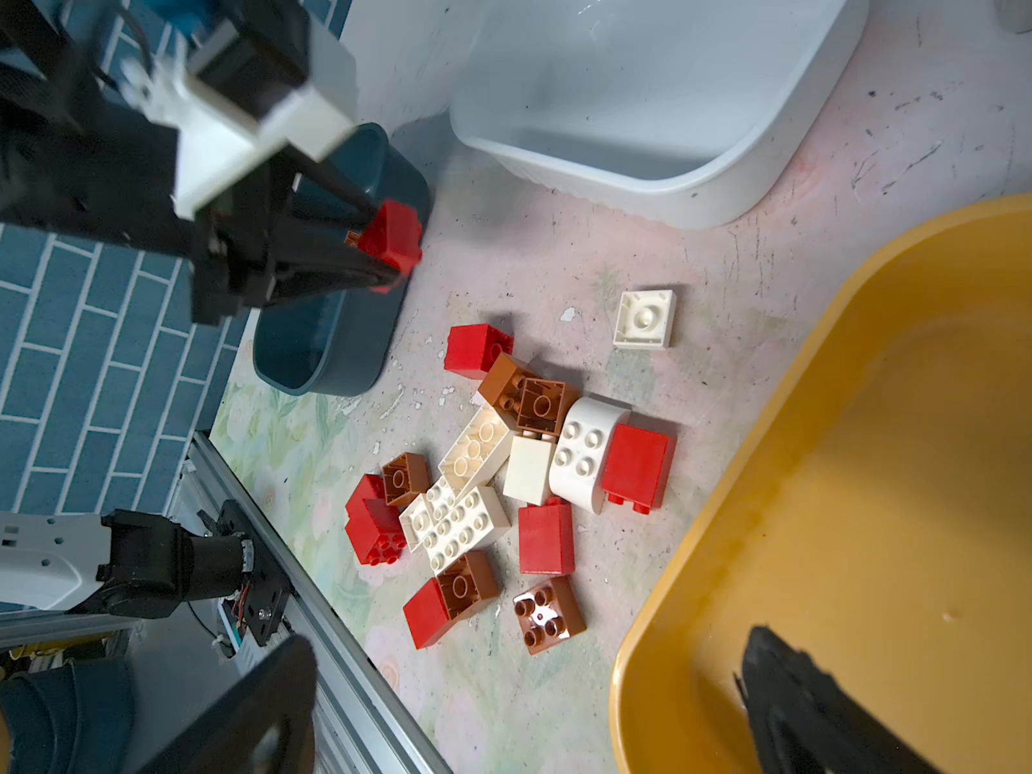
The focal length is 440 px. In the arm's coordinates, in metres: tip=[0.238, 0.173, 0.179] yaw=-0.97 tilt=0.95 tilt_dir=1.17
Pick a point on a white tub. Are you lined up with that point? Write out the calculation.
White tub: at (649, 106)
Going straight down, the gripper lands at: (675, 600)
Gap right in the picture ≈ 0.000 m
Gap up in the picture ≈ 0.288 m
Picture right, in the arm's axes = (cos(yaw), sin(yaw)) = (cos(-0.97), sin(-0.97)) = (0.565, -0.825)
Picture up, in the arm's axes = (-sin(yaw), cos(yaw)) = (0.825, 0.565)
Move = gap right · picture right + gap up · picture up = 0.000 · (0.565, -0.825) + 0.288 · (0.825, 0.565) = (0.238, 0.163) m
Target = tip + move = (0.238, 0.173) + (0.238, 0.163) = (0.476, 0.336) m
Length of the move = √(0.238² + 0.163²) = 0.288 m
Lined up (within 0.02 m)? 0.288 ≥ 0.02, so no
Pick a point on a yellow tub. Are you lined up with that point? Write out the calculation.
Yellow tub: at (912, 525)
Going straight down, the gripper lands at: (675, 600)
Gap right in the picture ≈ 0.085 m
Gap up in the picture ≈ 0.028 m
Picture right, in the arm's axes = (cos(yaw), sin(yaw)) = (cos(-0.97), sin(-0.97)) = (0.565, -0.825)
Picture up, in the arm's axes = (-sin(yaw), cos(yaw)) = (0.825, 0.565)
Move = gap right · picture right + gap up · picture up = 0.085 · (0.565, -0.825) + 0.028 · (0.825, 0.565) = (0.071, -0.054) m
Target = tip + move = (0.238, 0.173) + (0.071, -0.054) = (0.309, 0.119) m
Length of the move = √(0.071² + (-0.054)²) = 0.089 m
Lined up (within 0.02 m)? 0.089 ≥ 0.02, so no
